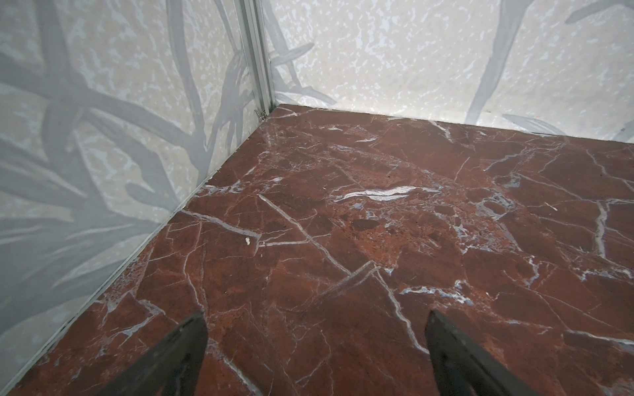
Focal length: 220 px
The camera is nineteen centimetres above the tabletop.
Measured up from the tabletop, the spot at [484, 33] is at eleven centimetres.
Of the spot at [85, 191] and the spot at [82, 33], the spot at [85, 191] is lower.
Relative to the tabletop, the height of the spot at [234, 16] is thirteen centimetres.
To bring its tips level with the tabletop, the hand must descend eight centimetres.
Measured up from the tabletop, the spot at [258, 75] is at four centimetres.
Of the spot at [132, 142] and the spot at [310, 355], the spot at [310, 355] is lower.
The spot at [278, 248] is zero centimetres above the tabletop.
